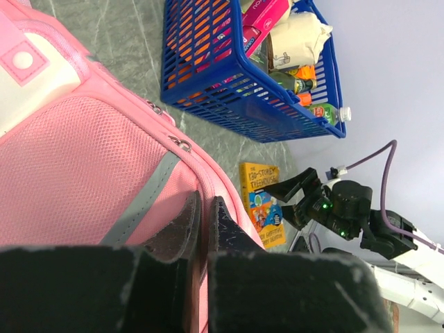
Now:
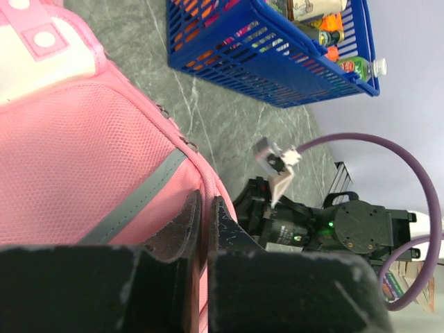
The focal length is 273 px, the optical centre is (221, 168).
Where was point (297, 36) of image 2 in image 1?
[274, 87]
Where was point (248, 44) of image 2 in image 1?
[233, 89]
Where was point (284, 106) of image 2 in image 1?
[263, 141]
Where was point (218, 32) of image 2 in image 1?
[208, 78]
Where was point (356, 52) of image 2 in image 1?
[326, 99]
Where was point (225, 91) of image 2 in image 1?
[210, 125]
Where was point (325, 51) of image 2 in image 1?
[298, 100]
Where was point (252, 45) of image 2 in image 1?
[236, 90]
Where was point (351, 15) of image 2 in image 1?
[322, 67]
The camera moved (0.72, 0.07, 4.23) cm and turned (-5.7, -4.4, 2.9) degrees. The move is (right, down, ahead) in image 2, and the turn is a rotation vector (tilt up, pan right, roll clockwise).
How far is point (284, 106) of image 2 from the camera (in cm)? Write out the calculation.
Same point in image 1: (263, 141)
Lens distortion: small
Corrected for the turn = (263, 141) rotated by (5.7, 4.4, -2.9) degrees = (283, 110)
Disparity in y = 110 − 106 = 4 px, too small to triangulate
Depth by eye ≈ 63.5 cm
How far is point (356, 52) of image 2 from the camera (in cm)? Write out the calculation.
Same point in image 1: (326, 99)
Lens distortion: small
Corrected for the turn = (326, 99) rotated by (5.7, 4.4, -2.9) degrees = (350, 60)
Disparity in y = 60 − 52 = 8 px, too small to triangulate
Depth by eye ≈ 56.6 cm
